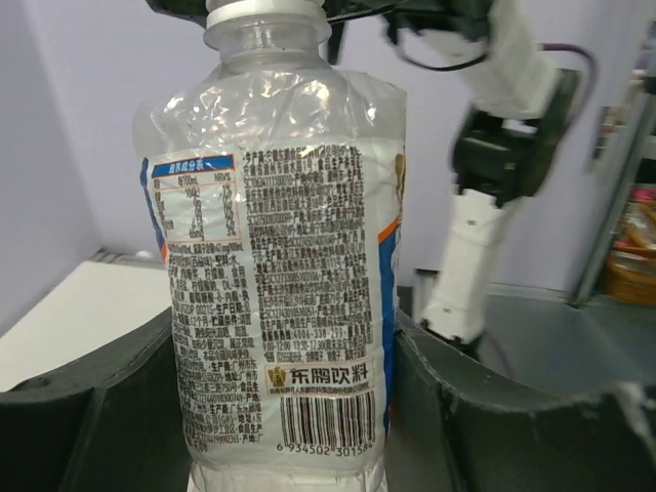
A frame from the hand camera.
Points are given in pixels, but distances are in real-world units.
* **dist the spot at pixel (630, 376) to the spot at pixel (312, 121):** 32.1 inches
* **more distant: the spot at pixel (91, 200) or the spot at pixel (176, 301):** the spot at pixel (91, 200)
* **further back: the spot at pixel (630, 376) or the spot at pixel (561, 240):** the spot at pixel (561, 240)
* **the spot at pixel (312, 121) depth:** 3.3 inches
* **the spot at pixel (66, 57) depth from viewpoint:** 31.9 inches
